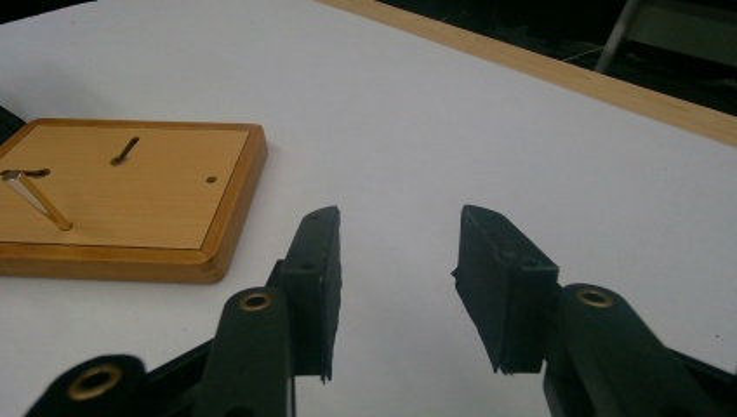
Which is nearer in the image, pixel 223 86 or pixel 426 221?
pixel 426 221

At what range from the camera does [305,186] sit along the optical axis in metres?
0.259

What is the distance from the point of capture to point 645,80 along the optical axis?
71.60 inches

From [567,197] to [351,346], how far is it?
0.179 meters

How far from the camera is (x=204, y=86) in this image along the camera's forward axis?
34.3cm

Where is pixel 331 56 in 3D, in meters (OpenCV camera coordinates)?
(-0.037, -0.154, 0.382)

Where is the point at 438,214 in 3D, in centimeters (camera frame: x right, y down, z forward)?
(4.6, 0.4, 24.5)

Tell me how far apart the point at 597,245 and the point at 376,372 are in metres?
0.157

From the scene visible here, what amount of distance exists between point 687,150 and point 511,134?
5.48 inches

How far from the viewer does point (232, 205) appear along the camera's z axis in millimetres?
216

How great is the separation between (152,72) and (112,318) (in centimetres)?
26.1

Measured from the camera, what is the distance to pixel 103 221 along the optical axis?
0.208 metres

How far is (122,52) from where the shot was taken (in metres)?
0.385

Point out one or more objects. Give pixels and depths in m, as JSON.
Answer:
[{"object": "pin", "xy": [40, 197], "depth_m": 0.195}, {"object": "board", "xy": [131, 204], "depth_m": 0.217}]

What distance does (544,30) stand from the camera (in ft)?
6.694

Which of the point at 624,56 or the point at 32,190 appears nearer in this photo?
the point at 32,190

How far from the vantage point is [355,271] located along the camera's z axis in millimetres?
214

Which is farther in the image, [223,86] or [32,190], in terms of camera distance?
[223,86]
